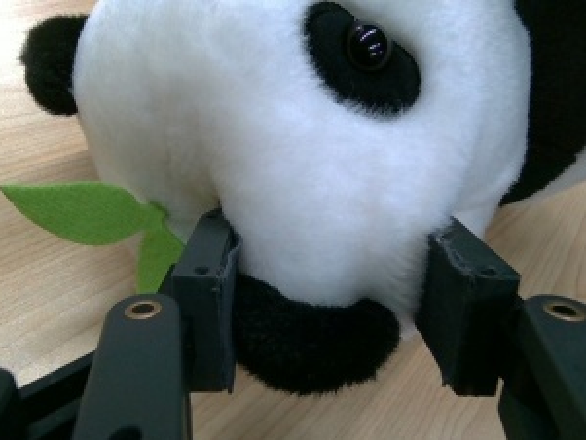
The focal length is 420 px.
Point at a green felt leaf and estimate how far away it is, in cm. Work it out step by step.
Position in the image: (90, 217)
Edge pixels: (24, 213), (162, 213)
Apparent size = 162 - 24 = 138 px
Physical size ≈ 3.4 cm
Depth = focal length × physical size / apparent size = 420 × 3.4 / 138 = 10.3 cm
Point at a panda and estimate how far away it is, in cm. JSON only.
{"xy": [308, 146], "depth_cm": 9.0}
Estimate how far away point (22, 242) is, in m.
0.140
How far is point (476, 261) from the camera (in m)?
0.077
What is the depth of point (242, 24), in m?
0.088
